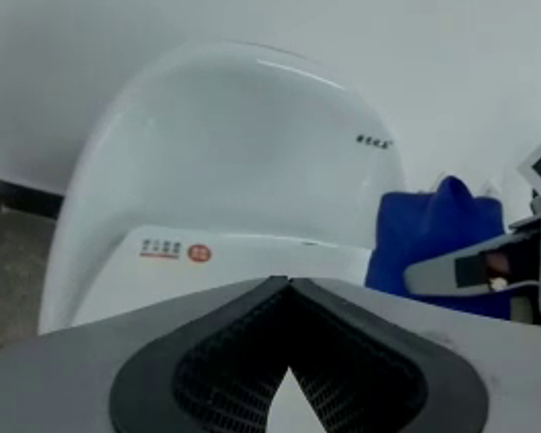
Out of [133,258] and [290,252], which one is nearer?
[133,258]

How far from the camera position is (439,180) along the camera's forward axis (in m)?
0.887

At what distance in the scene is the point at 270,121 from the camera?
0.319 m

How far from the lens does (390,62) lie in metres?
0.591

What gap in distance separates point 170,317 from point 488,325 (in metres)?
0.089

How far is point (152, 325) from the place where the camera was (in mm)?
84

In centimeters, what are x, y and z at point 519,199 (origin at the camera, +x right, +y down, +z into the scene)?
(101.6, -1.5, 107.2)

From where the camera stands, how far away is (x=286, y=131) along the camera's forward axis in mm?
331

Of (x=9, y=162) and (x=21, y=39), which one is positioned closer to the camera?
(x=21, y=39)

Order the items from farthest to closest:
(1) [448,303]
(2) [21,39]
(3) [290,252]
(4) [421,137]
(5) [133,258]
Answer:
(4) [421,137], (2) [21,39], (3) [290,252], (5) [133,258], (1) [448,303]

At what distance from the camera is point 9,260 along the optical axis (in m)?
0.640

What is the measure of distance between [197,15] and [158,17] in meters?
0.073

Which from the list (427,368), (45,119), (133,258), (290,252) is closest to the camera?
(427,368)

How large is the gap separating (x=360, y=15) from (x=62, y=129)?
0.685m

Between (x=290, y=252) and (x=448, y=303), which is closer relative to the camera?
(x=448, y=303)

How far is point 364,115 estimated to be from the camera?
0.348 metres

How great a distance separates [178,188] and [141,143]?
0.197 ft

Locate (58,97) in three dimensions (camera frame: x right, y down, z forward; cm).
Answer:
(-44.6, -22.3, 53.4)

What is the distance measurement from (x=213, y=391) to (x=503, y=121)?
104.7 centimetres

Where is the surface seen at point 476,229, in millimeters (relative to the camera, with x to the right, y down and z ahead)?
(156, 17, 215)

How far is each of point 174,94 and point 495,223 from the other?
0.300m

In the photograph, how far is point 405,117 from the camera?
703 mm

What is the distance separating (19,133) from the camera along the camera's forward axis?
576mm
